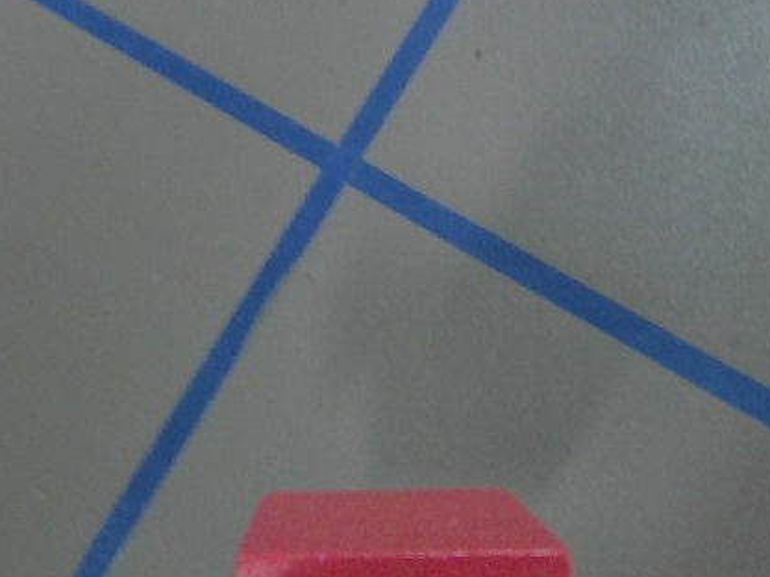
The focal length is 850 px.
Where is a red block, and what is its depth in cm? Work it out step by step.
Position in the image: (415, 555)
Endpoints: (239, 557), (569, 557)
Span in pixels = 569 − 239 = 330 px
Real span ≈ 5.0 cm
Depth = focal length × real span / span in pixels = 850 × 5.0 / 330 = 12.9 cm
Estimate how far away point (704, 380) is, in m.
0.256
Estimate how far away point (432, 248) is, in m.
0.283
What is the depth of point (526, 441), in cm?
26.1
